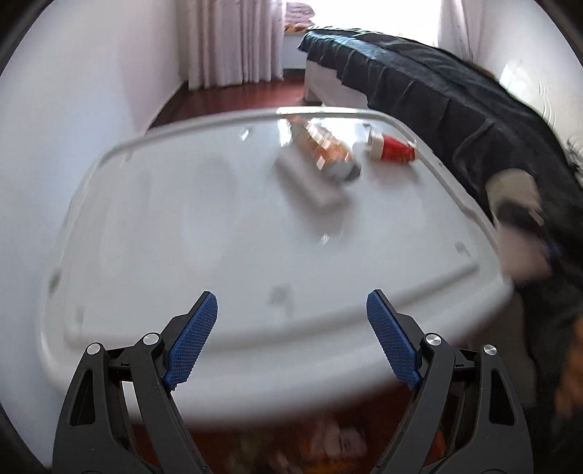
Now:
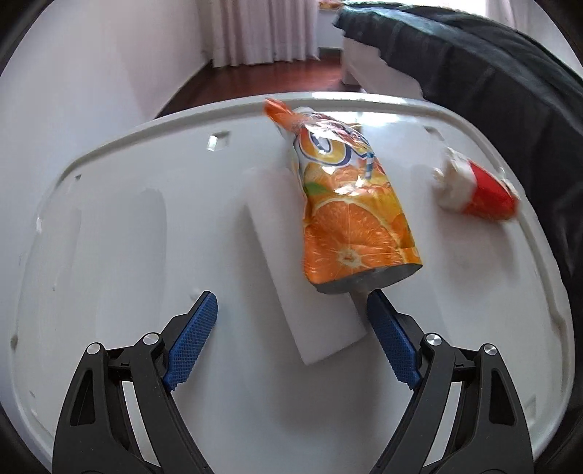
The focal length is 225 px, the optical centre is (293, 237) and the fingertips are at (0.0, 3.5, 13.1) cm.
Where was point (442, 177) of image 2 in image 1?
[368, 144]
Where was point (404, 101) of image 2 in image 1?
[355, 110]
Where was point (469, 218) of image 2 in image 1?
[387, 162]
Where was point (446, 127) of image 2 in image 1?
[380, 123]
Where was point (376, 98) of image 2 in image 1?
[334, 110]
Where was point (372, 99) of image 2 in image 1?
[331, 111]
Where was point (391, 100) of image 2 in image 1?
[346, 110]
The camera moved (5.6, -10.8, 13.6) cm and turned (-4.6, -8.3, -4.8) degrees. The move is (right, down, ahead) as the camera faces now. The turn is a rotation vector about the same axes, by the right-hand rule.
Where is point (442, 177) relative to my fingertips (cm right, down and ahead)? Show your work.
In image 1: (368, 144)
Lens distortion: too large to triangulate
Depth by eye ≈ 13.9 cm
Right of the camera ≈ 11.3 cm
Down from the camera ≈ -4.6 cm
From the fingertips = (right, down, depth) - fingertips = (11.3, -4.6, 13.9) - (0.0, 3.5, 13.1) = (11.3, -8.1, 0.8) cm
Between the fingers? no
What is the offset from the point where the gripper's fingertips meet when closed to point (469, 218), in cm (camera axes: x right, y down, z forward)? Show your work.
In image 1: (387, 162)
Lens distortion: too large to triangulate
Depth by eye ≈ 13.7 cm
Right of the camera ≈ 14.0 cm
Down from the camera ≈ -1.5 cm
From the fingertips = (right, down, depth) - fingertips = (14.0, -1.5, 13.7) - (0.0, 3.5, 13.1) = (14.0, -5.0, 0.6) cm
Between the fingers? no
